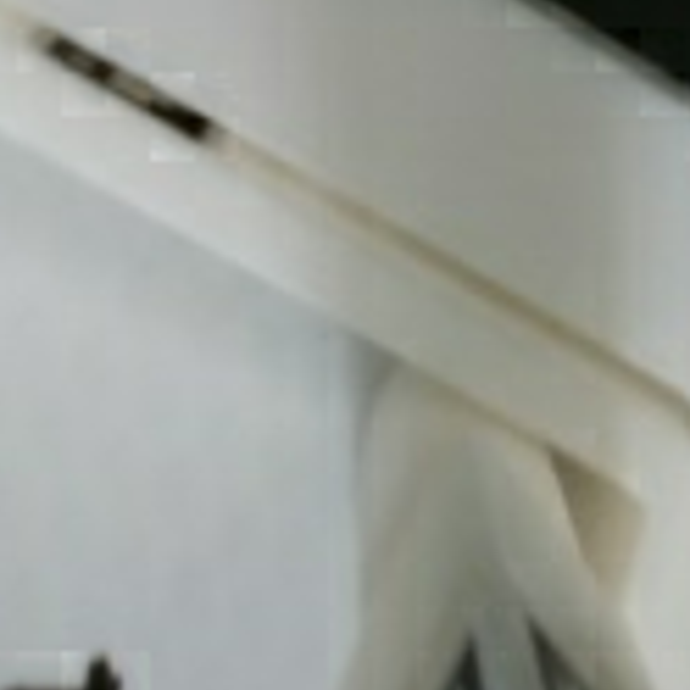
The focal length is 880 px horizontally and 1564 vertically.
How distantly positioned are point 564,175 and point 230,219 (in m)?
0.044

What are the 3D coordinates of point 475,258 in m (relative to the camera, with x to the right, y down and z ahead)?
(0.018, -0.007, 0.117)

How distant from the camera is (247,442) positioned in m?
0.150

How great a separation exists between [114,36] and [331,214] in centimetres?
3.0

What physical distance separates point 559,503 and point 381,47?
42 mm

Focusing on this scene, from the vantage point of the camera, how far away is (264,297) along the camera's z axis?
5.70 inches

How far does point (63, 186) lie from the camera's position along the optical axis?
0.464 ft

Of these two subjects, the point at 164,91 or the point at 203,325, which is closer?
the point at 164,91

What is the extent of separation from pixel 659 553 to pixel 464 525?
36 millimetres

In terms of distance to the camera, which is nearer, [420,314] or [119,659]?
[420,314]

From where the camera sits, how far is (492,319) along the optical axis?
0.119m

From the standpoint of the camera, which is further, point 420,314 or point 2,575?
point 2,575

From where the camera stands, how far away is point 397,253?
117mm

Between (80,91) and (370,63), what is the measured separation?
0.118ft

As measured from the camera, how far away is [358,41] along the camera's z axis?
112mm

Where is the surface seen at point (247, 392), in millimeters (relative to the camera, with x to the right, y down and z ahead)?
(-16, 4, 148)

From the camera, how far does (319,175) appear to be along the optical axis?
0.115m

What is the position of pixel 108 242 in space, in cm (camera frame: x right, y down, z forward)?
(-3.7, -0.9, 14.3)

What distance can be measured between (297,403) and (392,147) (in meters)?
0.042

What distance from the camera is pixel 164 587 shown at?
0.155m

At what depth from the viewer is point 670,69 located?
5.47 inches
